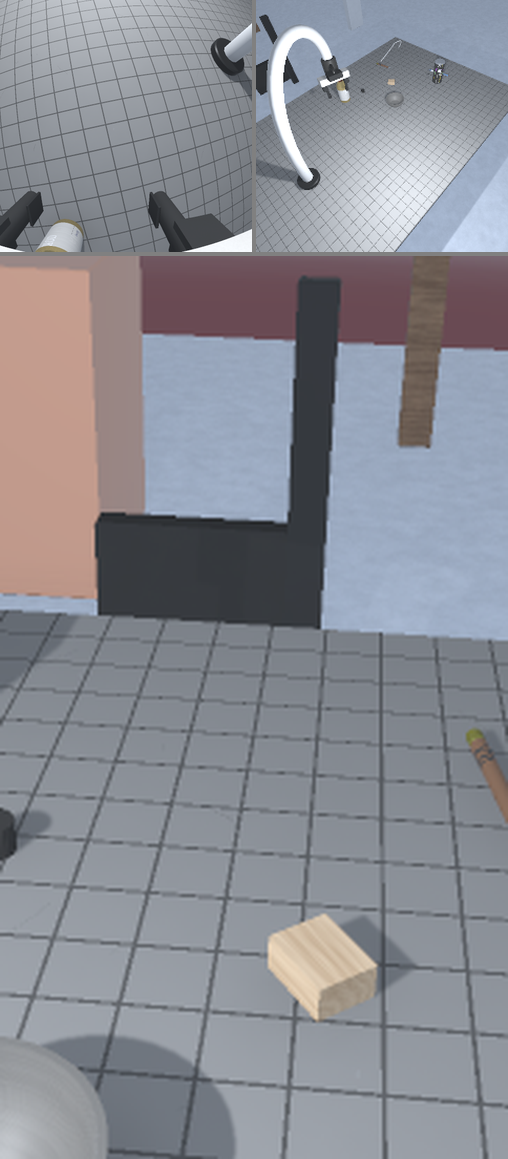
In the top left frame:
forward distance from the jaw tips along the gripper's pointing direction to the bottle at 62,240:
5 centimetres.
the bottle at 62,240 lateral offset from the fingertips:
4 centimetres left.
